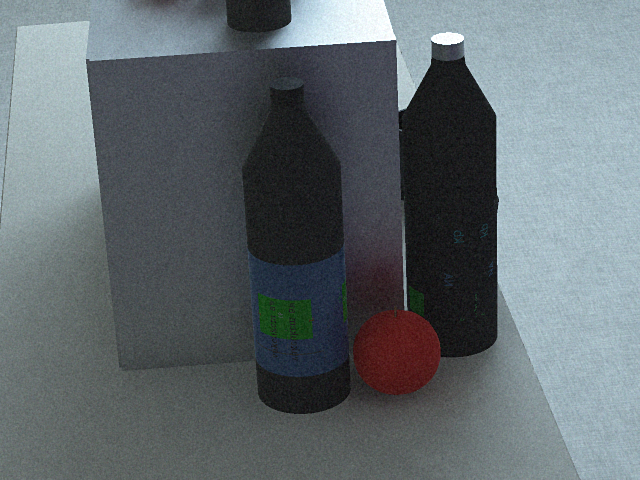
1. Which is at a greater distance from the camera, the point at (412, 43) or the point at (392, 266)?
point at (412, 43)
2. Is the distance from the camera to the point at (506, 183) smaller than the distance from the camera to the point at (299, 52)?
No
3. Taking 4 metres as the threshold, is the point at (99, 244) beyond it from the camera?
No
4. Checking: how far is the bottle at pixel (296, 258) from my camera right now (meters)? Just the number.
1.69
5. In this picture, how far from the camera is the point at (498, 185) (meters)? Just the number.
4.24
